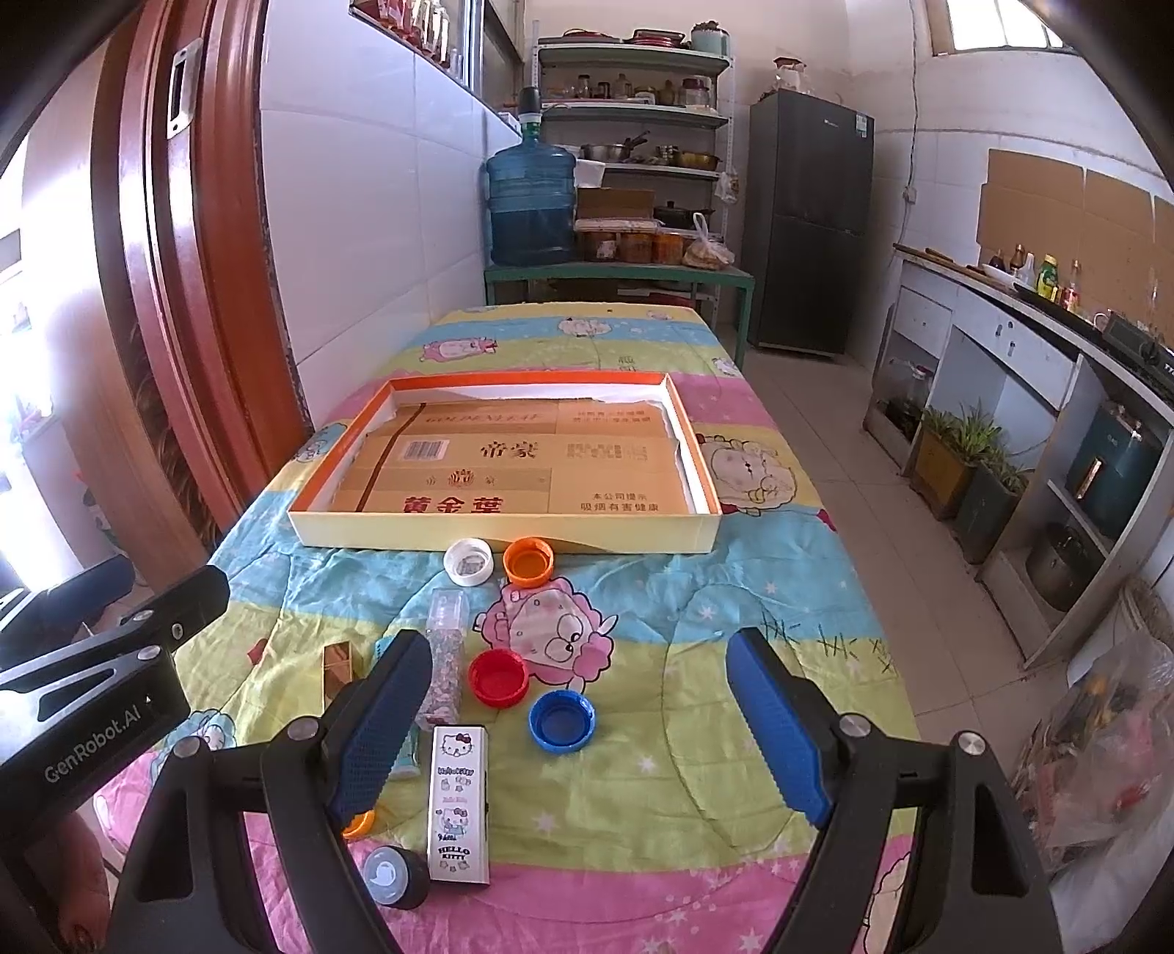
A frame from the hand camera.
width across the white cap near (470, 558) (cm): 3
camera range to the box near (458, 839) (cm): 15
